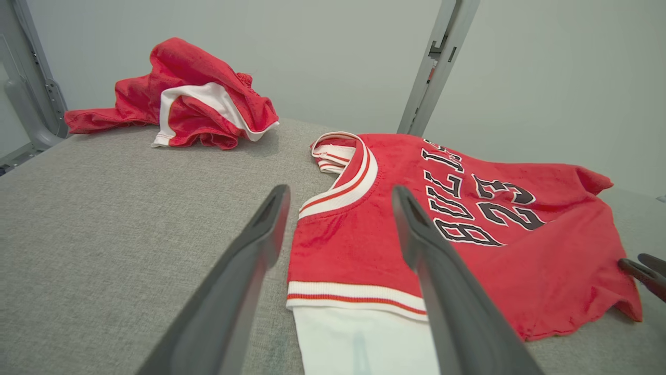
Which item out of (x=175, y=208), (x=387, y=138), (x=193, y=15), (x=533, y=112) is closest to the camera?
(x=175, y=208)

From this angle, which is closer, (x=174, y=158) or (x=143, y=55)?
(x=174, y=158)

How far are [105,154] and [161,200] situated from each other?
0.112 metres

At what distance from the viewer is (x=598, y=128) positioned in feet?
2.285

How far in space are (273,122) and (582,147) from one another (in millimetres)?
931

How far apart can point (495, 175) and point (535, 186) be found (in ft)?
0.164

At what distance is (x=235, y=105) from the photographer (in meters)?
0.276

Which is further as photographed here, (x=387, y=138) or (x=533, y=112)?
(x=533, y=112)

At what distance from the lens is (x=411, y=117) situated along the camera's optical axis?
70.0 cm

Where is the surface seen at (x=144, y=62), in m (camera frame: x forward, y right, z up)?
(0.619, -0.478, 0.298)

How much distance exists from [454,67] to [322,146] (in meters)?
0.501

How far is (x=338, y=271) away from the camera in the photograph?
189mm

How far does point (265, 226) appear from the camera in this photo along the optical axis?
8.1cm

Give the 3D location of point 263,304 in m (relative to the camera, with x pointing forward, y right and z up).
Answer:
(0.169, -0.047, -0.084)

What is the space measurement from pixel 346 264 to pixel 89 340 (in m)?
0.164

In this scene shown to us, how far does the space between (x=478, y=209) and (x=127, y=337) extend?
32.5cm

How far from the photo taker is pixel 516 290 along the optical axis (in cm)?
19.0

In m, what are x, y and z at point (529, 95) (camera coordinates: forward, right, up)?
(0.649, 0.517, 0.224)

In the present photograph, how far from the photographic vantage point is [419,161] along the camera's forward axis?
27.9cm

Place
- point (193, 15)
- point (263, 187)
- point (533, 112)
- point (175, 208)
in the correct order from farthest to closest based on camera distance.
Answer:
1. point (533, 112)
2. point (193, 15)
3. point (263, 187)
4. point (175, 208)

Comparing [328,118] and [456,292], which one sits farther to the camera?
[328,118]

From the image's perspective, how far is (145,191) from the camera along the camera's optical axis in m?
0.228

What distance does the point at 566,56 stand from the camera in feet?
1.947
